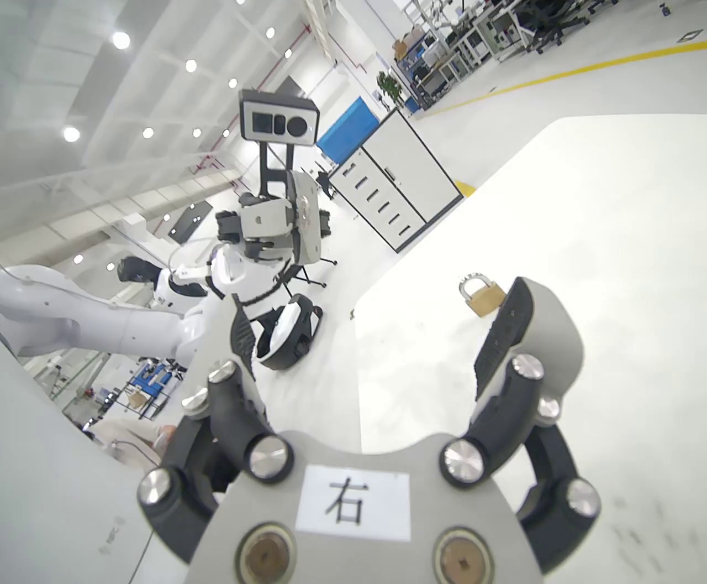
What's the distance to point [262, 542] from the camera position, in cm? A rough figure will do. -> Estimated at 5 cm.
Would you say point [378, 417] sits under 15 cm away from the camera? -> no
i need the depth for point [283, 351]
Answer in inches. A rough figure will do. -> Looks like 87 in.
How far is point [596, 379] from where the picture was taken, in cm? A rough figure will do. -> Point [596, 379] sits about 21 cm away.
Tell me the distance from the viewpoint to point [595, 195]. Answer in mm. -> Estimated at 329 mm.
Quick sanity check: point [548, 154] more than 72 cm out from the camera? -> no
